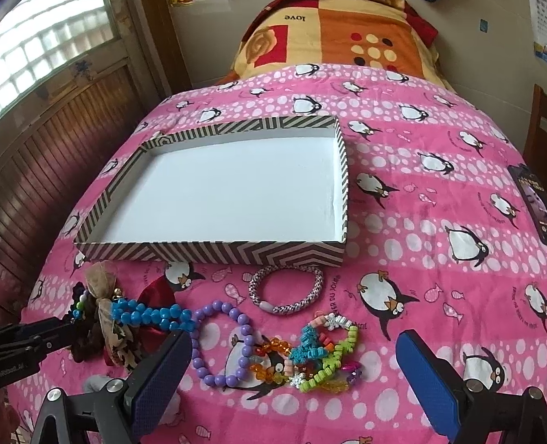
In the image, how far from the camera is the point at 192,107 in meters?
0.515

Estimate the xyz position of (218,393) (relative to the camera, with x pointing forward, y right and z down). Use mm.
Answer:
(154, -44, 127)

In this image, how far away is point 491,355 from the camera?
127 millimetres

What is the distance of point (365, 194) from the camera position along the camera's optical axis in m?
0.266

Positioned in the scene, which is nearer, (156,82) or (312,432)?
(312,432)

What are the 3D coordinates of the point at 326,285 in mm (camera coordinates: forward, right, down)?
(202, 44, 53)

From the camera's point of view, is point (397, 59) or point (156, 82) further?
point (156, 82)

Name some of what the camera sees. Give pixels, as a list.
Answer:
- dark phone [539, 205]
- bright blue chunky-bead bracelet [145, 314]
- pink-and-white woven bangle [287, 290]
- lilac round-bead bracelet [222, 339]

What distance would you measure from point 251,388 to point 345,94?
18.95 inches

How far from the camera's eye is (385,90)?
415 millimetres

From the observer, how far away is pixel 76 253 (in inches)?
11.53

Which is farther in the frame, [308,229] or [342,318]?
[308,229]

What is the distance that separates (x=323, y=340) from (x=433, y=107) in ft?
1.500

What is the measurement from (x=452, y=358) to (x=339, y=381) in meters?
0.096

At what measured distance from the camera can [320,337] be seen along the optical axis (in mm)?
164

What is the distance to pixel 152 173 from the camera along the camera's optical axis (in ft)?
1.213

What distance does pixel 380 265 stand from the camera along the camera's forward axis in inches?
8.10

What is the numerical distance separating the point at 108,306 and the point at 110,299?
0.023 metres
